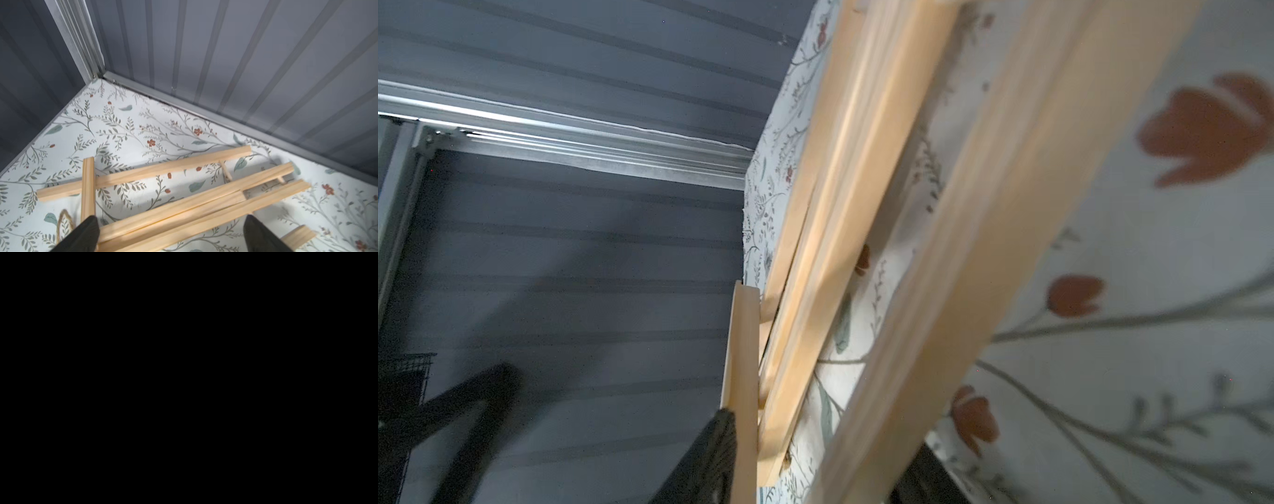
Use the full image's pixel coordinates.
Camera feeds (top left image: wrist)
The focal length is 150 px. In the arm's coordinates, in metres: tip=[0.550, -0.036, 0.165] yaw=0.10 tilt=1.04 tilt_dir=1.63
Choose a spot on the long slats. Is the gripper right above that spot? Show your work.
Long slats: at (171, 212)
Spot straight below the gripper: (163, 231)
Offset right in the image ≈ 0.010 m
Offset up in the image ≈ 0.021 m
Image right, in the arm's axes = (cos(yaw), sin(yaw)) = (cos(0.10), sin(0.10)) = (0.995, 0.100)
Image up, in the arm's axes = (-sin(yaw), cos(yaw)) = (-0.100, 0.995)
Move = offset right · image right + offset up · image up = 0.010 · (0.995, 0.100) + 0.021 · (-0.100, 0.995) = (0.008, 0.022) m
New position = tip + move = (0.550, -0.036) + (0.008, 0.022) = (0.558, -0.014) m
Distance to move = √(0.008² + 0.022²) = 0.023 m
Lined up (within 0.02 m)? 0.023 ≥ 0.02, so no
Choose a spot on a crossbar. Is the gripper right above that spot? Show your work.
Crossbar: at (88, 189)
Spot straight below the gripper: (163, 231)
Offset right in the image ≈ -0.099 m
Offset up in the image ≈ 0.044 m
Image right, in the arm's axes = (cos(yaw), sin(yaw)) = (cos(0.10), sin(0.10)) = (0.995, 0.100)
Image up, in the arm's axes = (-sin(yaw), cos(yaw)) = (-0.100, 0.995)
Move = offset right · image right + offset up · image up = -0.099 · (0.995, 0.100) + 0.044 · (-0.100, 0.995) = (-0.103, 0.034) m
New position = tip + move = (0.550, -0.036) + (-0.103, 0.034) = (0.447, -0.002) m
Distance to move = √((-0.103)² + 0.034²) = 0.108 m
Lined up (within 0.02 m)? 0.108 ≥ 0.02, so no
